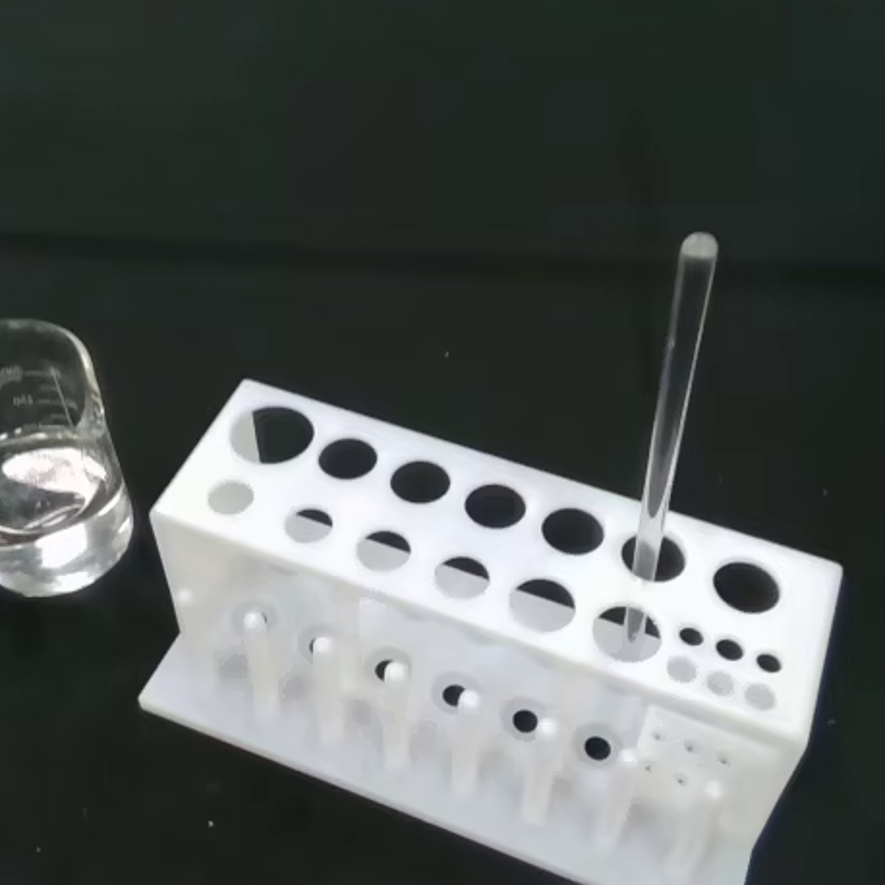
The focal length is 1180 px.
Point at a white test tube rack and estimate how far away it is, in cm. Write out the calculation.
Pixel: (499, 625)
Endpoints: (159, 551), (804, 752)
Apparent span = √((804 − 159)² + (752 − 551)²) = 676 px
Real span ≈ 22.7 cm
Depth = focal length × real span ÷ apparent span = 1180 × 22.7 ÷ 676 = 39.6 cm
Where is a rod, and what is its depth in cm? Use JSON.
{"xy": [667, 443], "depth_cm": 32.2}
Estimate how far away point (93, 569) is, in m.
0.491
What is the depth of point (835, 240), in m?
0.648
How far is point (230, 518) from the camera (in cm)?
40.8
